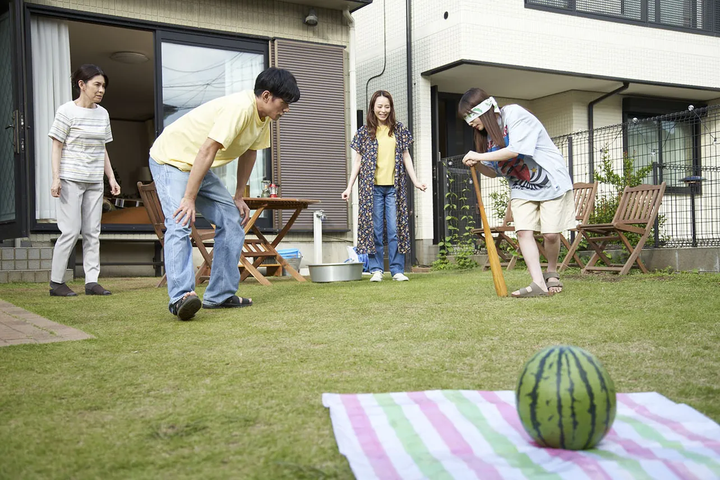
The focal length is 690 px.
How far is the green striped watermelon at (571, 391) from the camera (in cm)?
151.7
